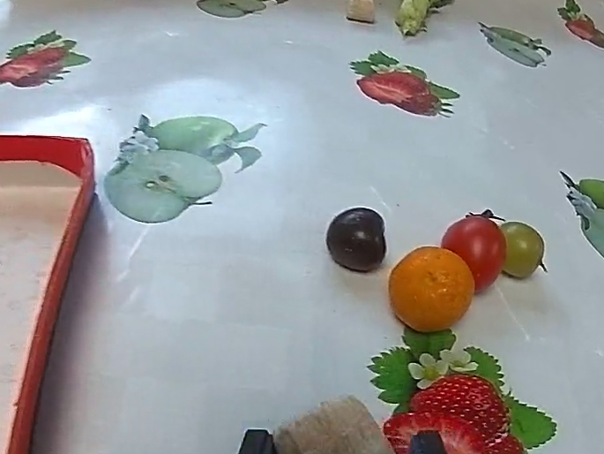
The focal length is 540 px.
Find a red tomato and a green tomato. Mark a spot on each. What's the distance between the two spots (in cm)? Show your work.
Red tomato: pixel (473, 239), depth: about 23.3 cm
Green tomato: pixel (522, 239), depth: about 24.8 cm
Difference across the image: about 2.8 cm
Depth difference = 24.8 - 23.3 = 1.5 cm
Distance = sqrt(difference across the image^2 + depth difference^2) = sqrt(2.8^2 + 1.5^2) = 3.2 cm
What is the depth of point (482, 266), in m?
0.23
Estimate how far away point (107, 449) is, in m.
0.17
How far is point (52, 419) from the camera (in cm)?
17.6
